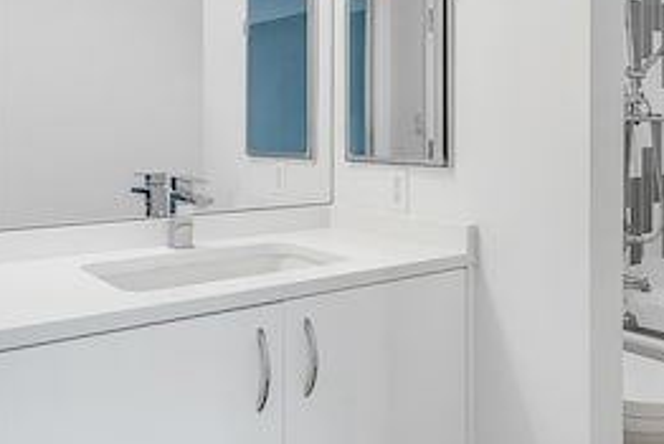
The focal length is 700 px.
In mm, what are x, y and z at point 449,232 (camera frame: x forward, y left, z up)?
(1772, -303, -16)

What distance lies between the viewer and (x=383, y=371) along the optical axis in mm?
1608

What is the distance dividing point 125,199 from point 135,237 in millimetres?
105

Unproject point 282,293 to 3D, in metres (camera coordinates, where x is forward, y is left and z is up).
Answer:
(1.44, 0.10, -0.13)

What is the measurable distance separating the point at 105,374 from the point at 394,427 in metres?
0.70

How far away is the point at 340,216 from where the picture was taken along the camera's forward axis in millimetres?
2193

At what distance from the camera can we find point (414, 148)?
6.26 feet

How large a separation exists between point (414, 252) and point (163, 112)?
77 cm

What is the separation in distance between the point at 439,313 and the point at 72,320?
2.83 ft

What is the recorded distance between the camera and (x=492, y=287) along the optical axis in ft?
5.69

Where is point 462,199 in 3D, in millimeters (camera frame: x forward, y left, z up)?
(1790, -341, 68)

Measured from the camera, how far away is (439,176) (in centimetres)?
185

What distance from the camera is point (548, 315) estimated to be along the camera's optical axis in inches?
63.1

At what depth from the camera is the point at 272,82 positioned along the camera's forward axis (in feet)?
6.89

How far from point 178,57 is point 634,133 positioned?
2184 millimetres

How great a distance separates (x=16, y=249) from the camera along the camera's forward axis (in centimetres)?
171

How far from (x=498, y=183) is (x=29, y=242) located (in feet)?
3.76

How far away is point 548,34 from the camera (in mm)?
1522
